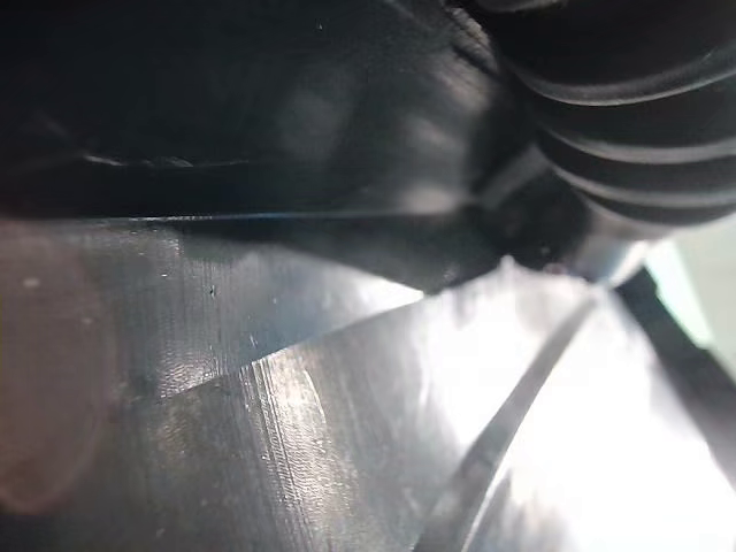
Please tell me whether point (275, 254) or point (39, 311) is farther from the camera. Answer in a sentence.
Point (275, 254) sits farther back.
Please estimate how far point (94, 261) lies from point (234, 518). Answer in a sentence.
I'd say 5.7 cm.
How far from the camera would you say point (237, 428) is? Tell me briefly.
Looks like 7.2 cm.
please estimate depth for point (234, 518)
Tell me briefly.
Looks like 6.6 cm.
